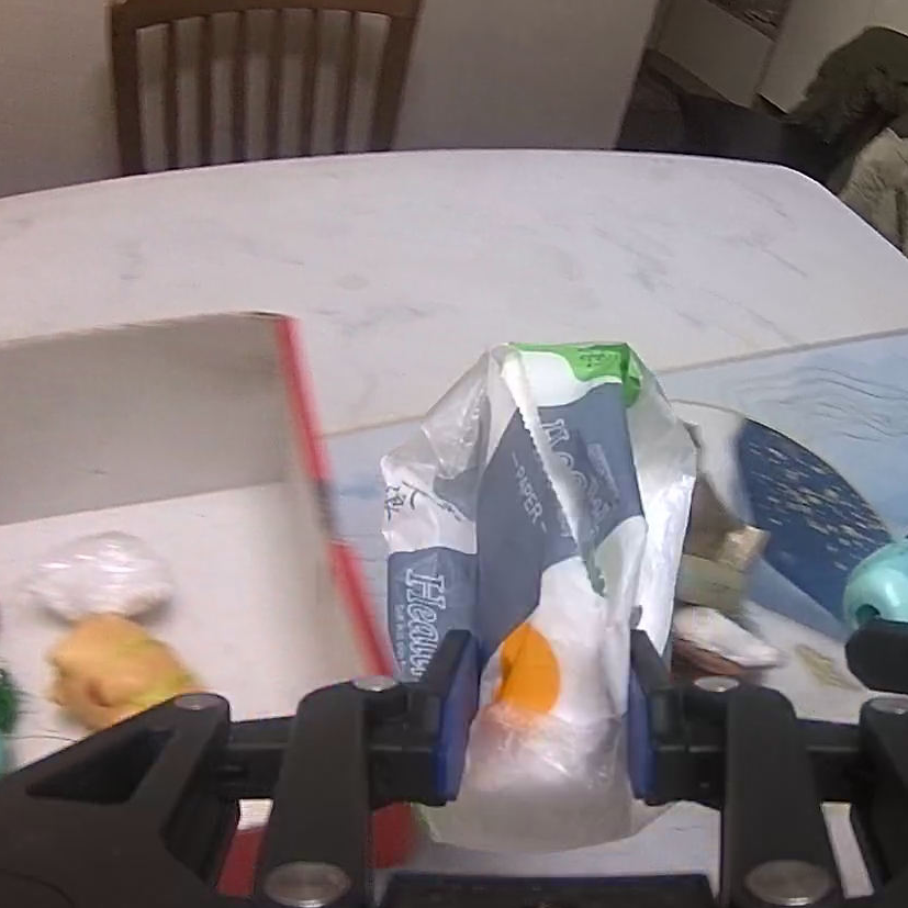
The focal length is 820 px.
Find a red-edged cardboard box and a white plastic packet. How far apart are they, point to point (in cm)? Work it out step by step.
Red-edged cardboard box: pixel (175, 435), depth ~ 34.3 cm
White plastic packet: pixel (541, 494), depth ~ 15.4 cm
Gap in the image plane ~ 16.9 cm
Depth gap = 34.3 - 15.4 = 18.9 cm
Straight-line distance = sqrt(gap in the image plane**2 + depth gap**2) = sqrt(16.9**2 + 18.9**2) = 25.4 cm
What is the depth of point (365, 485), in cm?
40.8
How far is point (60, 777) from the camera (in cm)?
7.5
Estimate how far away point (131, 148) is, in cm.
96.9
